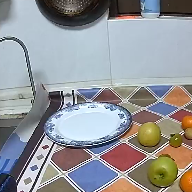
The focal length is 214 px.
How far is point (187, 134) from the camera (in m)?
0.446
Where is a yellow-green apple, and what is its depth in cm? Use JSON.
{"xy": [149, 134], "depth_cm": 42.5}
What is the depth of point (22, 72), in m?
0.658
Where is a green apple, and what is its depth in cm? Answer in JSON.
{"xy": [163, 171], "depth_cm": 32.1}
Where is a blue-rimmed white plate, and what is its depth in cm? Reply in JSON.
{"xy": [87, 124], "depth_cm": 54.4}
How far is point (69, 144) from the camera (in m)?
0.445
